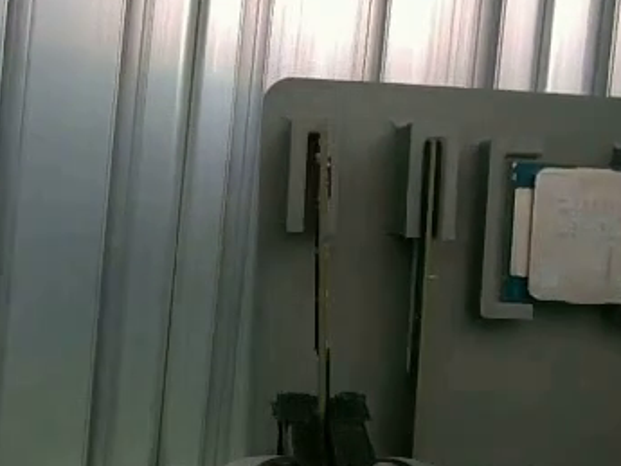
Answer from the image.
Prompt: Let me know the depth of the spot at pixel column 540, row 402. Reply in plain English.
Response: In camera coordinates, the spot at pixel column 540, row 402 has a depth of 0.242 m.

Prompt: What's the camera depth reading for the spot at pixel column 164, row 40? Reply in plain English.
Response: In camera coordinates, the spot at pixel column 164, row 40 has a depth of 0.236 m.

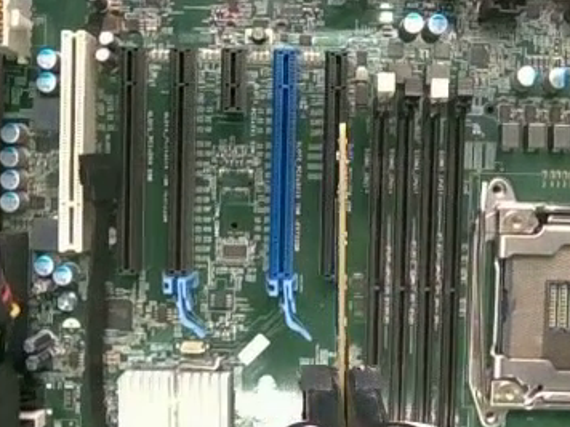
Prompt: Let me know the depth of the spot at pixel column 103, row 120. Reply in plain English.
Response: In camera coordinates, the spot at pixel column 103, row 120 has a depth of 0.260 m.

Prompt: What's the camera depth reading for the spot at pixel column 393, row 277? Reply in plain English.
Response: In camera coordinates, the spot at pixel column 393, row 277 has a depth of 0.258 m.

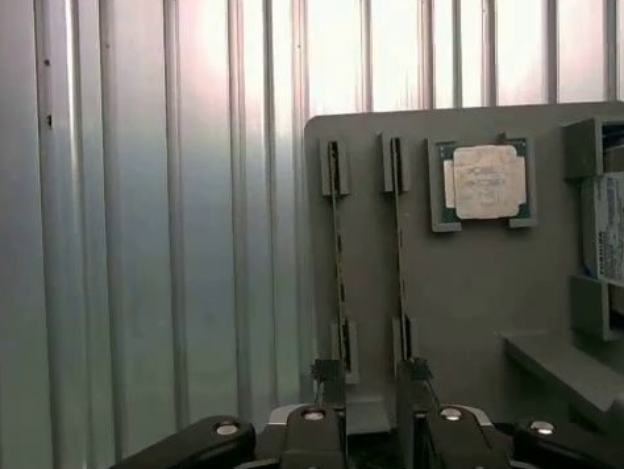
Prompt: Let me know the depth of the grey tray located at column 478, row 291. Reply in plain English.
Response: In camera coordinates, the grey tray located at column 478, row 291 has a depth of 0.316 m.

Prompt: What's the camera depth reading for the ram located at column 400, row 266? Reply in plain English.
Response: In camera coordinates, the ram located at column 400, row 266 has a depth of 0.312 m.

